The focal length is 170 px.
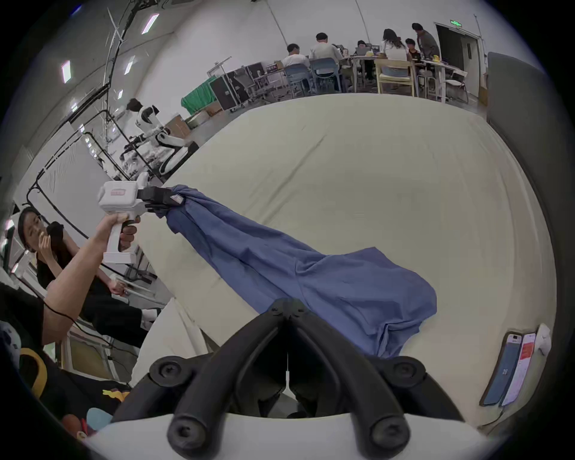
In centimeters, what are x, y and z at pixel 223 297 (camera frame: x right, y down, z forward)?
(-14.1, 14.9, 34.2)

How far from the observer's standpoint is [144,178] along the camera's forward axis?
1.026ft

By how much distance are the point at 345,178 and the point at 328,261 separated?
246mm

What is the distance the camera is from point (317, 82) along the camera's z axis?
7.639 feet

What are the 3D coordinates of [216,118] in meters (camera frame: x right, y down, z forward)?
(-2.615, -4.118, 5.048)

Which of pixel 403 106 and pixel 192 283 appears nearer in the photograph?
pixel 192 283

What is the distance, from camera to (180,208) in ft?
1.19

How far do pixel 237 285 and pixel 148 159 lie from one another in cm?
368.6

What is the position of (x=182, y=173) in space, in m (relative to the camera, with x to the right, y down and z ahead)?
(-0.672, -0.367, 0.929)

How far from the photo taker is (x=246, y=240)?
354 mm

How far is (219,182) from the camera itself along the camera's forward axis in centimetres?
64.0

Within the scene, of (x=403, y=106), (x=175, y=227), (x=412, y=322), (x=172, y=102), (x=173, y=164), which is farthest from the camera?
(x=172, y=102)

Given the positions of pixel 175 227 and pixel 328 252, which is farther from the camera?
pixel 175 227

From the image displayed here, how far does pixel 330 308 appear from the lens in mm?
251

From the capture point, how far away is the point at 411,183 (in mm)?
341

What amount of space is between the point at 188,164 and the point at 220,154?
1.121 feet

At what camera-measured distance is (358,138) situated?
510 millimetres

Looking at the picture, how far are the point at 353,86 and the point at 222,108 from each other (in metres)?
4.07

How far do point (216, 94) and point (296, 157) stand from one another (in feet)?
18.86

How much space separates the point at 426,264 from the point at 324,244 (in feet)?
0.67

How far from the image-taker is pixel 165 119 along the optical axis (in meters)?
5.54

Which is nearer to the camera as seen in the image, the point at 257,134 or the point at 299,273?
the point at 299,273

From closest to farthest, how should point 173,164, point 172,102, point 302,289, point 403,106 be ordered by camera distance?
point 302,289 → point 403,106 → point 173,164 → point 172,102
